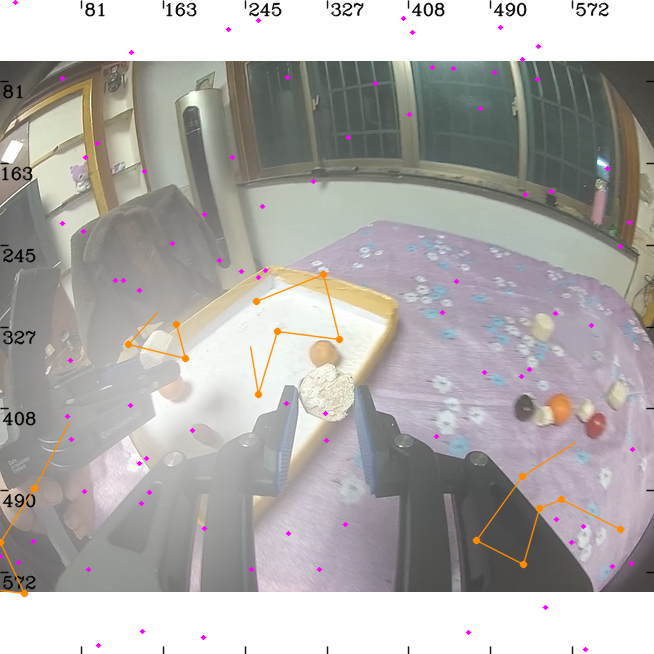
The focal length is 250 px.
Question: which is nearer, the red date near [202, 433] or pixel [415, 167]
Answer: Out of the red date near [202, 433] and pixel [415, 167], closest to the camera is the red date near [202, 433].

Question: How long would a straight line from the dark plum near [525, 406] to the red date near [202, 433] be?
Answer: A string stretched from the dark plum near [525, 406] to the red date near [202, 433] would measure 31.7 cm.

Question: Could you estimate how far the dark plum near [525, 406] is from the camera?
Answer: In this image, the depth of the dark plum near [525, 406] is roughly 18.3 cm.

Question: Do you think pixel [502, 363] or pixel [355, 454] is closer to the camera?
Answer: From the camera's viewpoint, the closer of pixel [502, 363] and pixel [355, 454] is pixel [355, 454].

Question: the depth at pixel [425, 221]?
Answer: Pixel [425, 221] appears at a camera distance of 114.8 cm.

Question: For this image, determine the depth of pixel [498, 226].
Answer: Measured from the camera, pixel [498, 226] is 91.9 cm away.

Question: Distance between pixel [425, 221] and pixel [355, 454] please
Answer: The direct distance between pixel [425, 221] and pixel [355, 454] works out to 126.9 cm.

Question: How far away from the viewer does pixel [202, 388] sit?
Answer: The camera's distance to pixel [202, 388] comes out to 26.2 cm.

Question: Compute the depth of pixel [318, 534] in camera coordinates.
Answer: The estimated depth of pixel [318, 534] from the camera is 14.6 cm.

